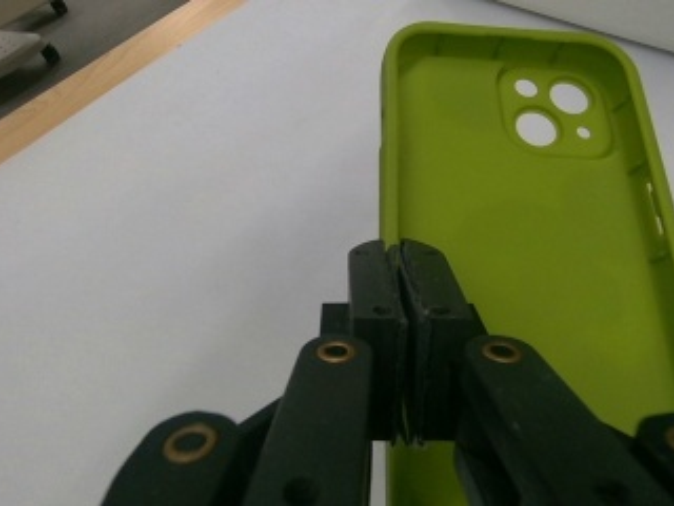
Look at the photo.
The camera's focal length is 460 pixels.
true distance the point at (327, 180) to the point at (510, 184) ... 16.8 centimetres
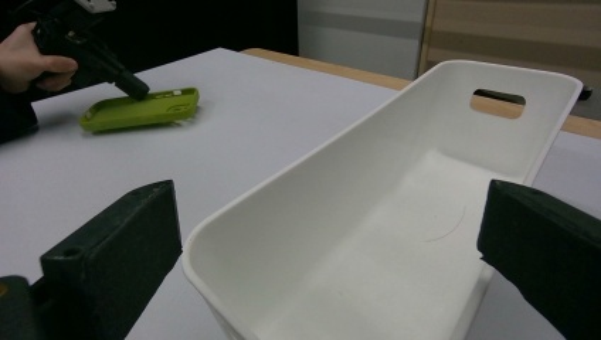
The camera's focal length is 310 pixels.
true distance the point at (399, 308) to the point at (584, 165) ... 24.4 centimetres
